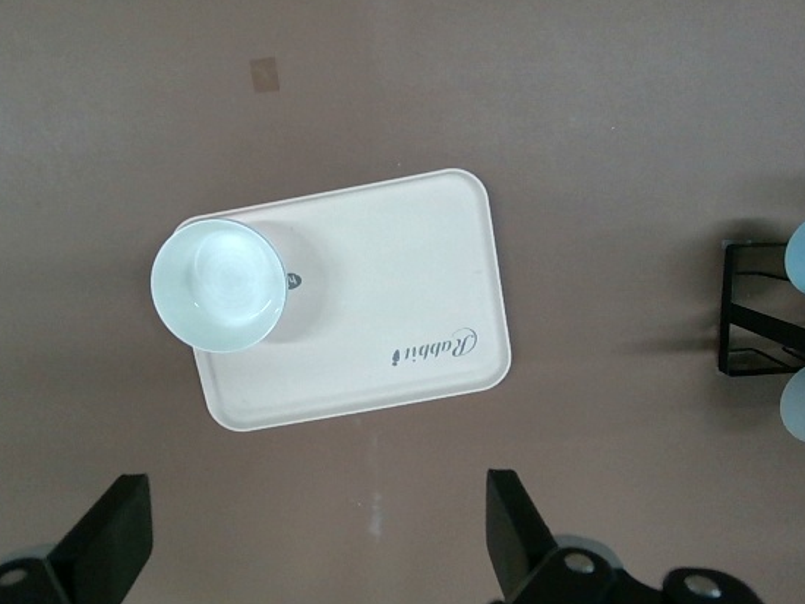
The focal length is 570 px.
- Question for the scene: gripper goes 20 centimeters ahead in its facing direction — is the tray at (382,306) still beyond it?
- yes
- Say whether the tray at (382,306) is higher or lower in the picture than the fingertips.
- higher
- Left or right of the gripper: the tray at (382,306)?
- right
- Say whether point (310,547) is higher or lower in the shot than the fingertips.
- lower
